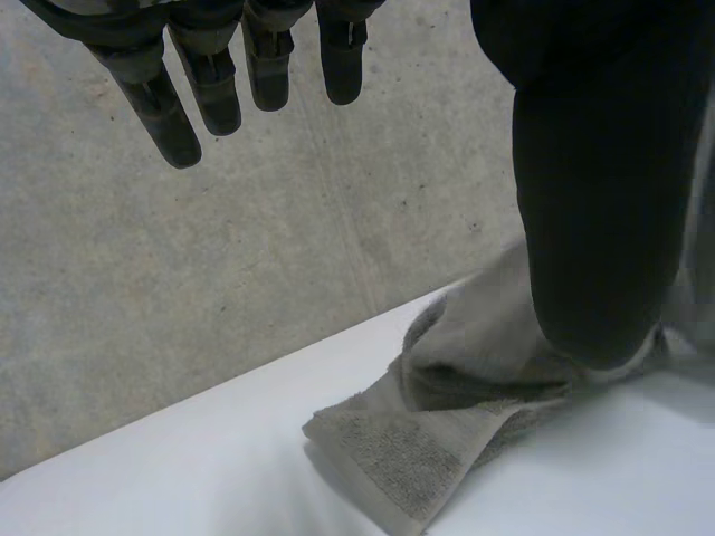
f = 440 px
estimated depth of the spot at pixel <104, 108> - 20.7 in
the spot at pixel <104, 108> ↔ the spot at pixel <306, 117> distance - 9.8 in
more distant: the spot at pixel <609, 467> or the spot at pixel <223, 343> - the spot at pixel <223, 343>
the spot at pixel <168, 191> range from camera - 22.1 in
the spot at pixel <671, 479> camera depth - 11.0 in
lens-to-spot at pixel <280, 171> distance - 24.0 in
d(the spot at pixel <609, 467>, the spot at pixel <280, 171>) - 19.7 in
